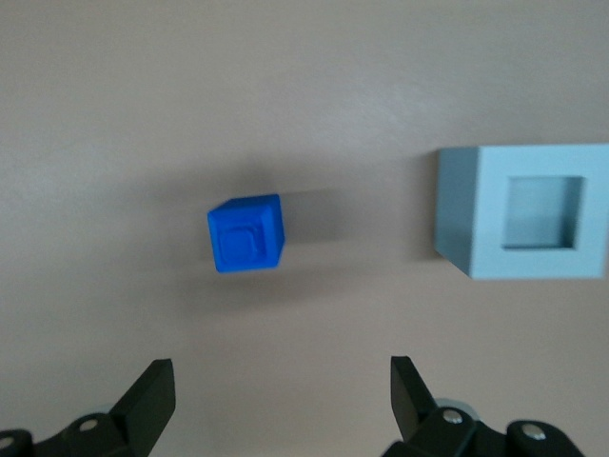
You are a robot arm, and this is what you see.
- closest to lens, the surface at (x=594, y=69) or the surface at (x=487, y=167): the surface at (x=487, y=167)
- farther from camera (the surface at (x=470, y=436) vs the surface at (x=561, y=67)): the surface at (x=561, y=67)
